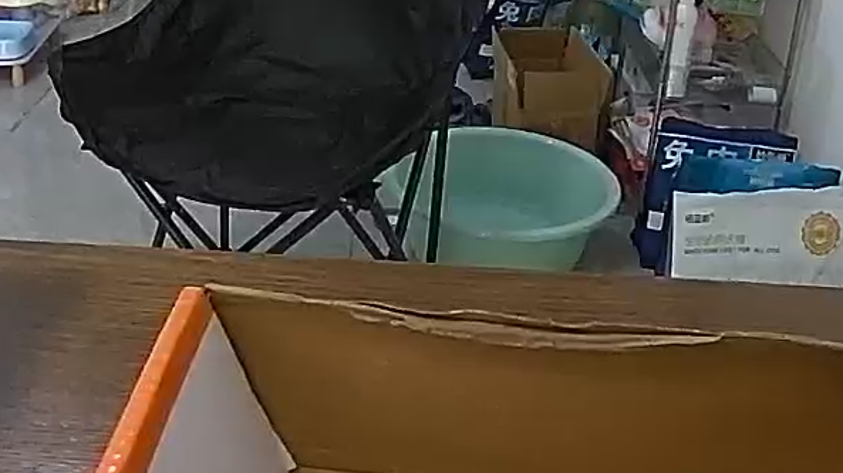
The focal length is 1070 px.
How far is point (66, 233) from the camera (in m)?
1.99
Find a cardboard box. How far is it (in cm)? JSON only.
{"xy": [550, 74], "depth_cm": 203.6}
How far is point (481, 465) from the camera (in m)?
0.31
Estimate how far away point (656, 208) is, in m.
1.70
